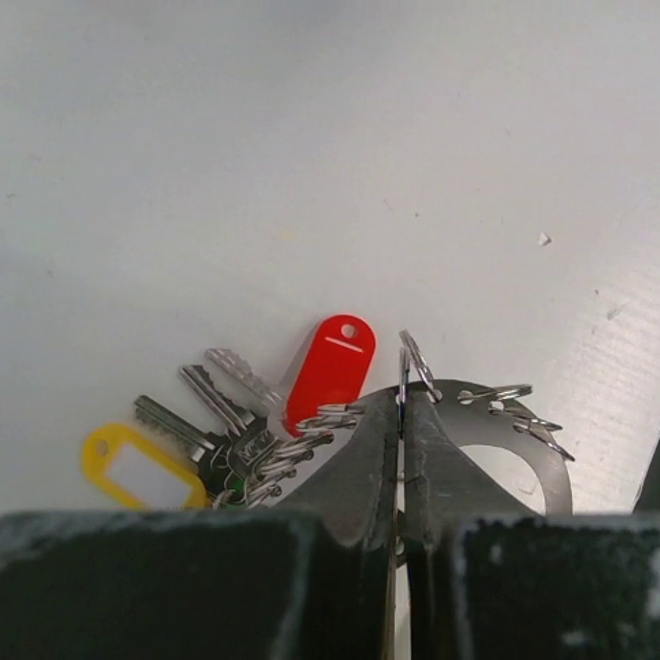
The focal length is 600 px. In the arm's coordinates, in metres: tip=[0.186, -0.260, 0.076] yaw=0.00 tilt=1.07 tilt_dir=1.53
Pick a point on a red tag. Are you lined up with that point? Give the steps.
Red tag: at (330, 378)
Going straight down, the gripper lands at: (389, 416)
Error right in the picture: about -0.021 m
Error up in the picture: about 0.013 m
Picture right, in the arm's axes = (cos(yaw), sin(yaw)) = (cos(0.00), sin(0.00)) = (1.000, 0.000)
Picture up, in the arm's axes = (-sin(yaw), cos(yaw)) = (0.000, 1.000)
Move = error right * picture right + error up * picture up = -0.021 * (1.000, 0.000) + 0.013 * (0.000, 1.000) = (-0.021, 0.013) m
New position = tip + move = (0.186, -0.260) + (-0.021, 0.013) = (0.165, -0.247) m
Length of the move = sqrt((-0.021)^2 + 0.013^2) = 0.025 m
Lined up (within 0.02 m)? 0.025 >= 0.02, so no
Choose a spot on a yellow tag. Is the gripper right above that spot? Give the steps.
Yellow tag: at (128, 466)
Going straight down, the gripper lands at: (389, 416)
Error right in the picture: about -0.090 m
Error up in the picture: about -0.018 m
Picture right, in the arm's axes = (cos(yaw), sin(yaw)) = (cos(0.00), sin(0.00)) = (1.000, 0.000)
Picture up, in the arm's axes = (-sin(yaw), cos(yaw)) = (0.000, 1.000)
Move = error right * picture right + error up * picture up = -0.090 * (1.000, 0.000) + (-0.018) * (0.000, 1.000) = (-0.090, -0.018) m
New position = tip + move = (0.186, -0.260) + (-0.090, -0.018) = (0.096, -0.278) m
Length of the move = sqrt((-0.090)^2 + (-0.018)^2) = 0.092 m
Lined up (within 0.02 m)? 0.092 >= 0.02, so no
